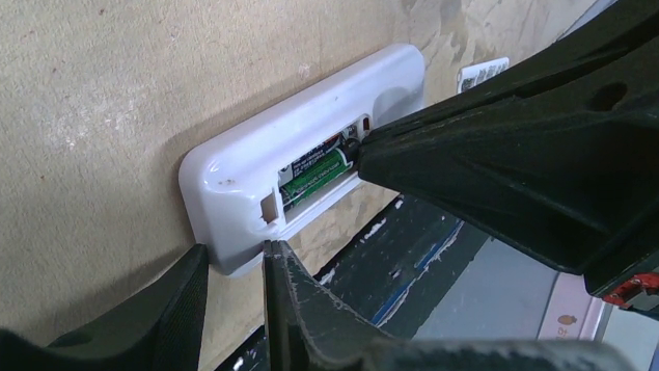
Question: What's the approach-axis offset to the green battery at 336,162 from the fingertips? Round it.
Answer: 4 centimetres

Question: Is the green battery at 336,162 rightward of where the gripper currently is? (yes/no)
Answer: yes

